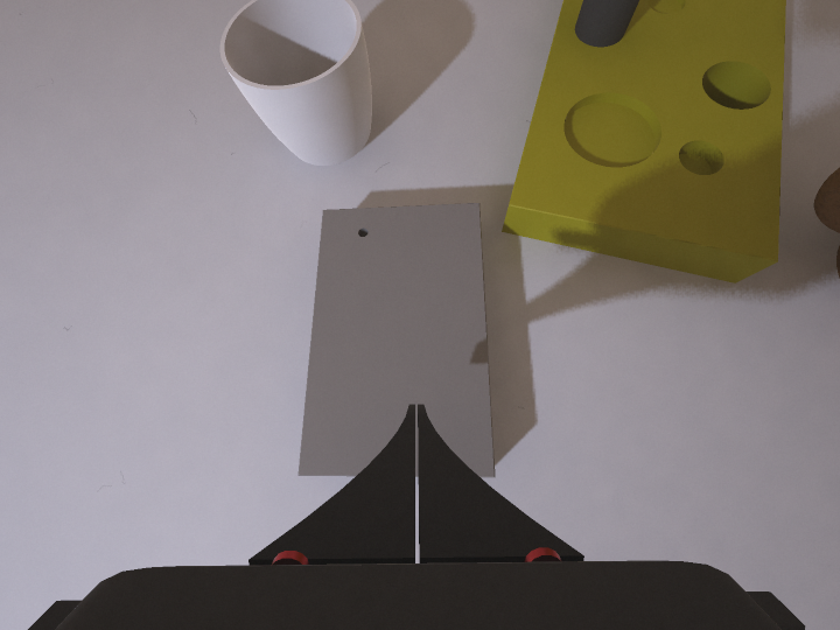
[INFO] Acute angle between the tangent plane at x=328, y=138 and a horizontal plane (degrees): 81 deg
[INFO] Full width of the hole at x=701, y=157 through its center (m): 0.02 meters
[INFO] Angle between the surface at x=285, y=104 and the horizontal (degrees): 88 deg
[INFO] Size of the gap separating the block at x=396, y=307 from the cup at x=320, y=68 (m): 0.04 meters
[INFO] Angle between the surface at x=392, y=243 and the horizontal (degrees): 0 deg
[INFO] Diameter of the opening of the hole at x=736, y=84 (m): 0.03 meters
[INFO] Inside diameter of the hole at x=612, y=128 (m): 0.05 meters
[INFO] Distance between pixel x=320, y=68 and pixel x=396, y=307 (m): 0.16 meters
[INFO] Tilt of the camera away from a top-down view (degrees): 18 deg
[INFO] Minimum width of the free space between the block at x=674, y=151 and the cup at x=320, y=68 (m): 0.09 meters
